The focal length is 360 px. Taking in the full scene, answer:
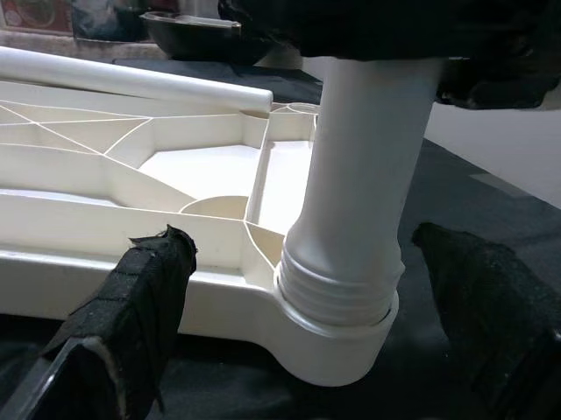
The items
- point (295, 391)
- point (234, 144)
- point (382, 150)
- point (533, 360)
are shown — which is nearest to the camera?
point (533, 360)

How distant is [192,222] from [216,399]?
0.07m

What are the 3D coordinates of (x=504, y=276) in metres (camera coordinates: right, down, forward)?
(0.044, 0.013, 0.071)

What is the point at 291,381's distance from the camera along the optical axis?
15.6cm

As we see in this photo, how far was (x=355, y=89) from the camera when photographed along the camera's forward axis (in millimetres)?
95

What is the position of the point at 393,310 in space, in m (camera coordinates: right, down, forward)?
(0.043, 0.039, 0.139)

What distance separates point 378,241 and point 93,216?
0.404ft

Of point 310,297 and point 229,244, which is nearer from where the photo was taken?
point 310,297

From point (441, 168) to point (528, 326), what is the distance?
432 millimetres

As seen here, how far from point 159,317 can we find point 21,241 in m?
0.12

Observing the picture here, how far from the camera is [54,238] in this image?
0.16 metres

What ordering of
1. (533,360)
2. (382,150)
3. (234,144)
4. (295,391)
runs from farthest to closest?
1. (234,144)
2. (295,391)
3. (382,150)
4. (533,360)

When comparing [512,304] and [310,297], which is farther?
[310,297]

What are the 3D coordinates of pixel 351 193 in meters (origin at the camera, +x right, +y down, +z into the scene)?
(0.021, -0.005, 0.111)

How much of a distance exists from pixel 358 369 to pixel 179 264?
3.79 inches

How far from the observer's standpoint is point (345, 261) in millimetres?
121

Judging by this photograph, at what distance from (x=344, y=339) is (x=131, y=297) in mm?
88

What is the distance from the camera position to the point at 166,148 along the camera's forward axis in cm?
33.6

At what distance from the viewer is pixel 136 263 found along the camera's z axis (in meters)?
0.07

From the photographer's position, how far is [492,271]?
0.241ft

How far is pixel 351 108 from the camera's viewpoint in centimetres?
9.7

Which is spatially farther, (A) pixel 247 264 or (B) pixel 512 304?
(A) pixel 247 264

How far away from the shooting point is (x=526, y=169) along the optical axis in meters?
0.42
